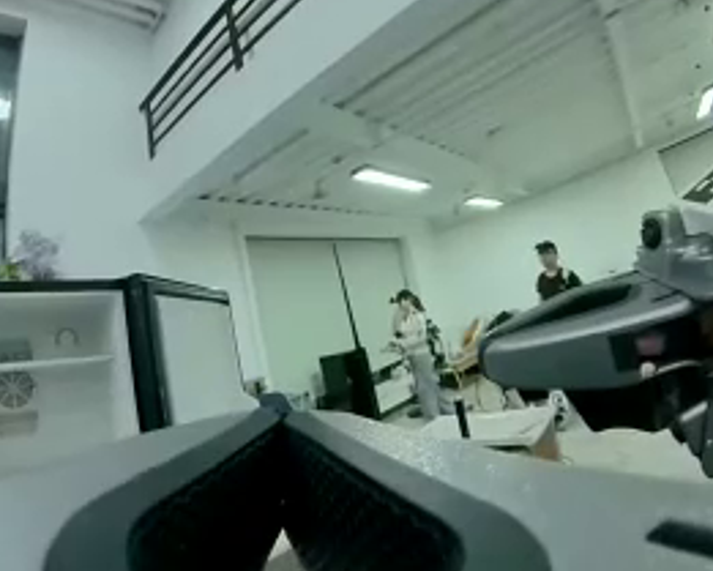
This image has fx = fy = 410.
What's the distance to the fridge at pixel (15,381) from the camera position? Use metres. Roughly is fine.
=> I'd estimate 0.66 metres.
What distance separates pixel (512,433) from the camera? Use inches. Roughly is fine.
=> Approximately 66 inches.
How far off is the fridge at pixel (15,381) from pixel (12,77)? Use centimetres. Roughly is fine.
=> 407 centimetres
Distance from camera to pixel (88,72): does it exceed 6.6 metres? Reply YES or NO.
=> NO
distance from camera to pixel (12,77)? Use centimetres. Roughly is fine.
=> That's 283 centimetres.
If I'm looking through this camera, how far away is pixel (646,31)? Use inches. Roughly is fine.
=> About 95 inches from the camera.
